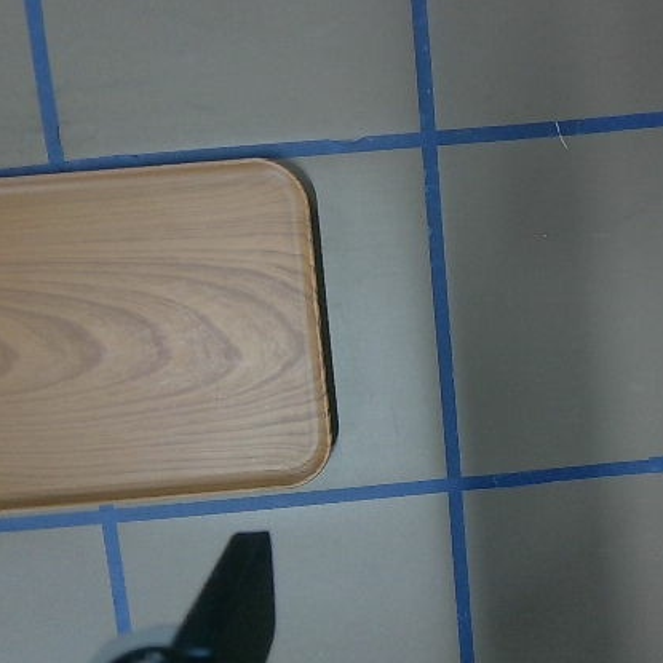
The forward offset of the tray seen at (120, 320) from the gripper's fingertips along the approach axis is 339 mm.
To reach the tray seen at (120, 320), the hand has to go left.
